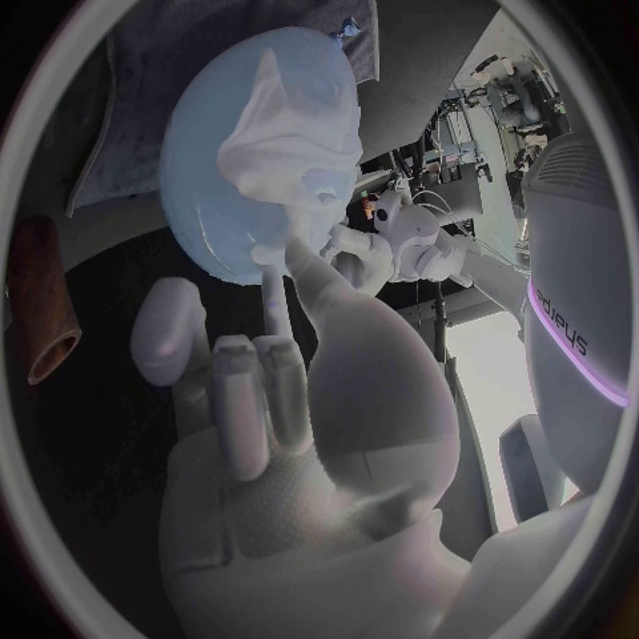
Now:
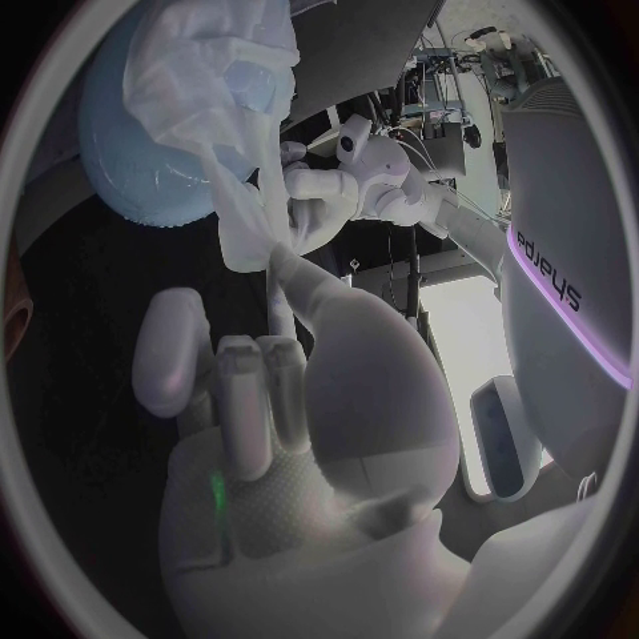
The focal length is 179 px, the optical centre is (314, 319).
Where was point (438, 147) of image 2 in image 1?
[455, 189]
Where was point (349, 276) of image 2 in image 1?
hidden
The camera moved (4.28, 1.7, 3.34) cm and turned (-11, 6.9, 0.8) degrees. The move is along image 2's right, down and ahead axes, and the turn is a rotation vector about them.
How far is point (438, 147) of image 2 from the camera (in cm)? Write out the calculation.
Same point in image 1: (455, 189)
Lens distortion: too large to triangulate
Estimated depth ≈ 86.5 cm
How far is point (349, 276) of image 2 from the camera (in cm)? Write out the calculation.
Same point in image 1: hidden, so can't triangulate
Estimated depth ≈ 278.0 cm
